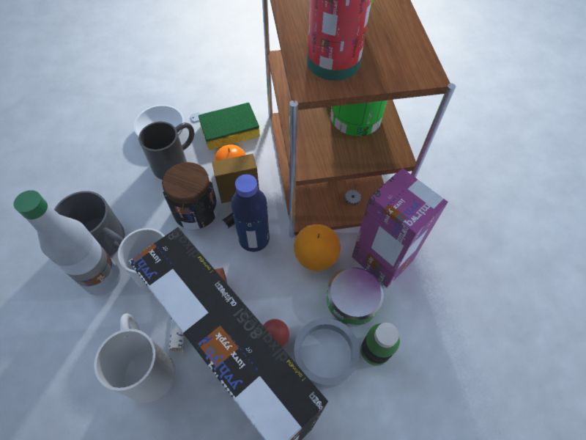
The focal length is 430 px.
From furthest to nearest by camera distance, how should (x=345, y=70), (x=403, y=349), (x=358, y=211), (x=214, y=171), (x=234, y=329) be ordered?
(x=358, y=211)
(x=214, y=171)
(x=403, y=349)
(x=345, y=70)
(x=234, y=329)

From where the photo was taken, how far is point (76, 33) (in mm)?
1000

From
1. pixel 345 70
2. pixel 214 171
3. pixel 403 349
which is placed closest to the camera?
pixel 345 70

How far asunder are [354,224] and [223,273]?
23.9 cm

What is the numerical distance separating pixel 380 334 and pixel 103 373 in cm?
35.6

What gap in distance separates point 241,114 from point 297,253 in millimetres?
322

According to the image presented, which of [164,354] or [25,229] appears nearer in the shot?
[164,354]

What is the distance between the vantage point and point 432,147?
842 mm

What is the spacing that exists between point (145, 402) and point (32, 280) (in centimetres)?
28.0

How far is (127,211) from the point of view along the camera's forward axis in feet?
2.503

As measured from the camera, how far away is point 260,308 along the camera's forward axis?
2.222ft

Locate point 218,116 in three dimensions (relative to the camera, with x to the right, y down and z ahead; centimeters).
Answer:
(-14.3, -20.0, 83.5)

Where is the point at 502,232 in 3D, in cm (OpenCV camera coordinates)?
(36.2, 2.1, 74.9)

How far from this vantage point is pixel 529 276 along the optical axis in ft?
2.326

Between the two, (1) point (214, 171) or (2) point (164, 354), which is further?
(1) point (214, 171)

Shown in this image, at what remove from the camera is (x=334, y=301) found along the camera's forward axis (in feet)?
2.124

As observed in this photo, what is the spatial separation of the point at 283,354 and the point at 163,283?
12.7cm

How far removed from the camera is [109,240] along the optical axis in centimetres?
69.2

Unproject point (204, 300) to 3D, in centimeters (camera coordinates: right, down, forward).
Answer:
(-7.9, 7.2, 38.9)

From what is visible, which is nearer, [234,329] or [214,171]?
[234,329]

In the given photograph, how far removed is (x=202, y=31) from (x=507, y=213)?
76.6 cm

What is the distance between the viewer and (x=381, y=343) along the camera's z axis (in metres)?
0.563

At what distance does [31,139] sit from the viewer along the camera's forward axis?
33.14 inches
